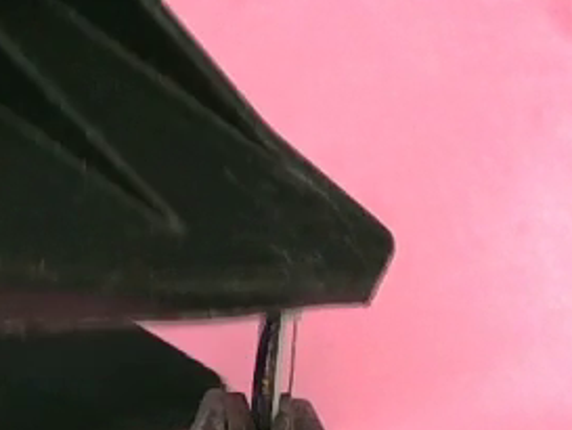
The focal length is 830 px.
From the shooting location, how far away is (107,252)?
0.106 meters

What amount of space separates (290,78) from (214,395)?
24.8 cm

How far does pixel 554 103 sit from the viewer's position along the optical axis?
0.324 metres

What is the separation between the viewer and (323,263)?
12.4 centimetres

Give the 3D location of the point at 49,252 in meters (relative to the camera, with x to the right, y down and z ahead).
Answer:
(-0.029, 0.005, 0.101)

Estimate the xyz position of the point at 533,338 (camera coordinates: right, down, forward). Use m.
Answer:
(0.093, 0.047, 0.306)

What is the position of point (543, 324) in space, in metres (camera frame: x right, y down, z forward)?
(0.097, 0.041, 0.306)

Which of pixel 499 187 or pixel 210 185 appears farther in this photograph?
pixel 499 187

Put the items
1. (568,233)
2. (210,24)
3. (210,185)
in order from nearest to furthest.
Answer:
(210,185), (568,233), (210,24)

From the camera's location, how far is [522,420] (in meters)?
0.301

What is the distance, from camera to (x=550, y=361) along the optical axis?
0.302 m

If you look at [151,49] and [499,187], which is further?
[499,187]

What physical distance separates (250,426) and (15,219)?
0.159ft

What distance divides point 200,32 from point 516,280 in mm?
187

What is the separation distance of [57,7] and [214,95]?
2.6cm

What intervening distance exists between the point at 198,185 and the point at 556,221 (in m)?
0.225

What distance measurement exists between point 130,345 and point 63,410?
22 millimetres

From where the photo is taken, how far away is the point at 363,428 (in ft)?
1.058

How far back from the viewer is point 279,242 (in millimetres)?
122

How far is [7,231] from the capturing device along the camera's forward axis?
10.2 centimetres

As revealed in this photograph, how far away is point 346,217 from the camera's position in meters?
0.131

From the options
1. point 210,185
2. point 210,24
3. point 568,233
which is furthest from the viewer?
point 210,24
